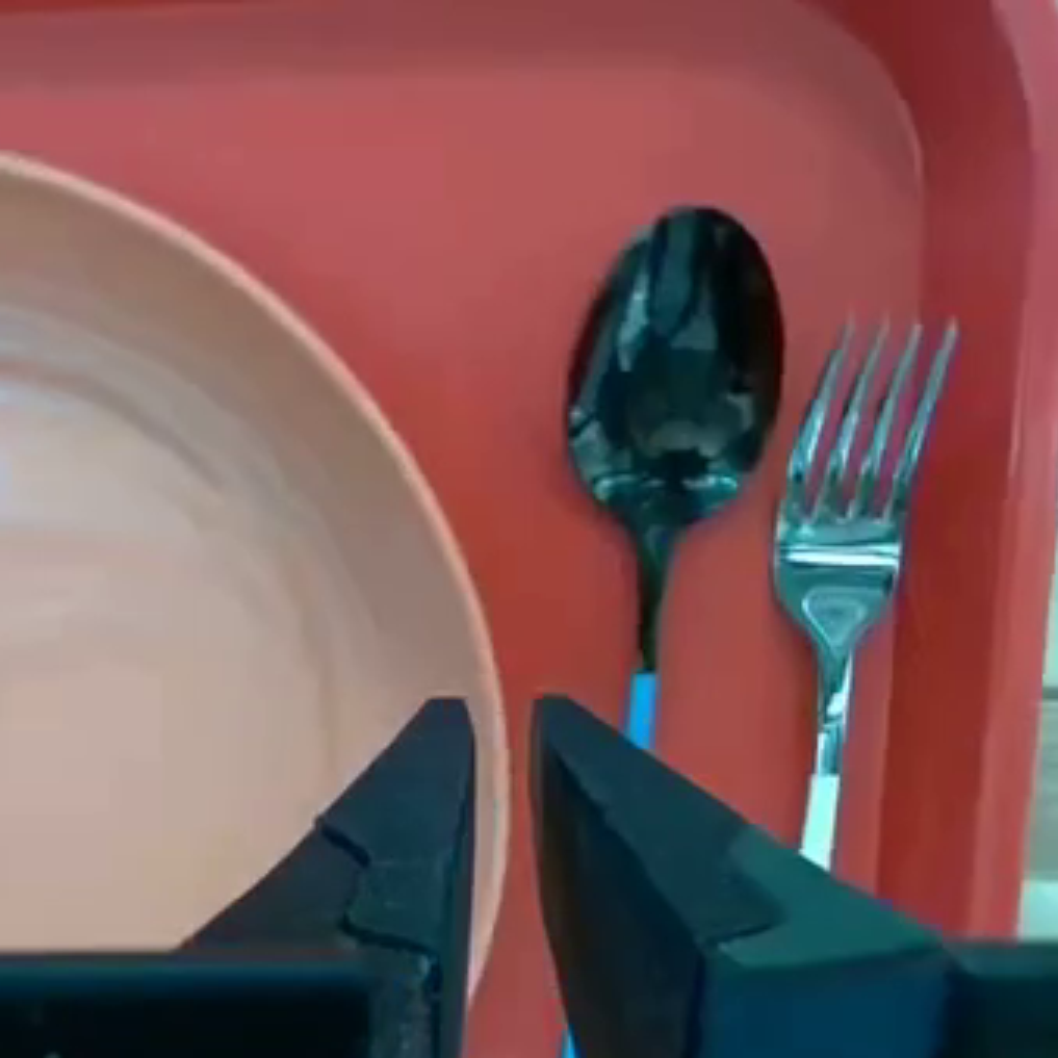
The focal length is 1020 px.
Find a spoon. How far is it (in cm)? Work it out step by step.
Location: (675, 394)
Endpoints: (568, 434), (731, 498)
Size in pixels = √((731 - 568)² + (498 - 434)²) = 175 px
Real size ≈ 3.6 cm
Distance from the camera = focal length × real size / size in pixels = 1020 × 3.6 / 175 = 21.0 cm
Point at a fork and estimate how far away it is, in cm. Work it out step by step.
Location: (841, 525)
Endpoints: (776, 567), (891, 595)
Size in pixels = √((891 - 776)² + (595 - 567)²) = 118 px
Real size ≈ 2.4 cm
Distance from the camera = focal length × real size / size in pixels = 1020 × 2.4 / 118 = 20.7 cm
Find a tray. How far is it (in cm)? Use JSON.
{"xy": [416, 151], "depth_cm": 21.1}
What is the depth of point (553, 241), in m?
0.211
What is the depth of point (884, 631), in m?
0.214
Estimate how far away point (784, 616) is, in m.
0.216
